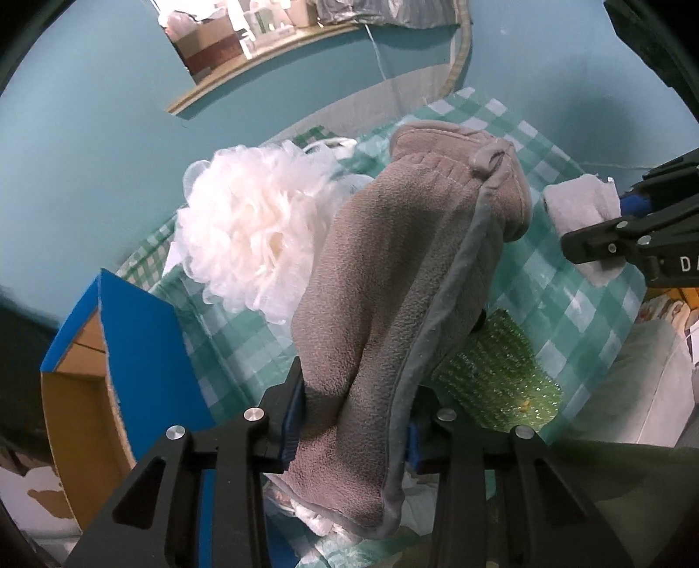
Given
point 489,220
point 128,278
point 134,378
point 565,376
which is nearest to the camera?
point 489,220

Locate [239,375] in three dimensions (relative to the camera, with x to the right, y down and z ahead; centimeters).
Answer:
(-10.0, 7.5, 22.6)

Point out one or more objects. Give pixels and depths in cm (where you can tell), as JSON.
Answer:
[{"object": "shelf", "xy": [245, 61]}, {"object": "green checked tablecloth", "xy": [568, 280], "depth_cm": 19.5}, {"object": "white mesh bath pouf", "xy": [249, 232]}, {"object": "grey fleece mitt", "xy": [393, 284], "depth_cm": 10.5}, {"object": "green scrub sponge", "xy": [494, 372], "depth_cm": 17.7}]

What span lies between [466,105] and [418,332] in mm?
390

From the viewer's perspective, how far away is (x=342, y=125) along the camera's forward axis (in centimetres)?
87.9

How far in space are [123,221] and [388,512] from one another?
3.277ft

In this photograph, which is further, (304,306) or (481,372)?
(481,372)

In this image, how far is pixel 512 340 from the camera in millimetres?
178

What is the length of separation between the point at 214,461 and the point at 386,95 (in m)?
1.174

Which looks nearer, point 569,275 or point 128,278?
point 569,275

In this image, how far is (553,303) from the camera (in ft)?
0.631

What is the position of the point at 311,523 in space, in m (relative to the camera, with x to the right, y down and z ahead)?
(-0.025, 0.161, 0.135)

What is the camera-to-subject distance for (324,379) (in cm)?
9.4

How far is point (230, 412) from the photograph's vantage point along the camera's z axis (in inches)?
8.42

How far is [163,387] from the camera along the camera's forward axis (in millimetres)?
174

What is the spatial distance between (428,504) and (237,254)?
0.207 m

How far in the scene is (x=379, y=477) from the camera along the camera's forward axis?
0.256ft

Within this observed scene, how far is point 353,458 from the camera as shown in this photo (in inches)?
3.24
